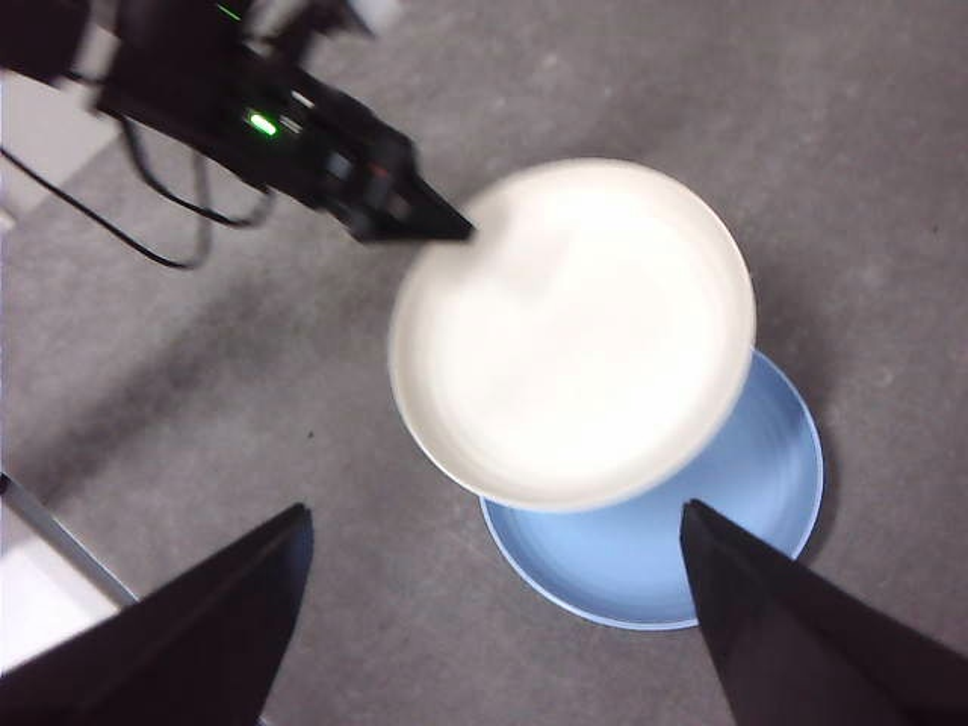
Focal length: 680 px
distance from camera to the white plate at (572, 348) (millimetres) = 370
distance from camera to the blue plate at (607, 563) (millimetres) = 398
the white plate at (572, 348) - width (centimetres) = 19.1
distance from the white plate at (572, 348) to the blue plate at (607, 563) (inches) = 5.1
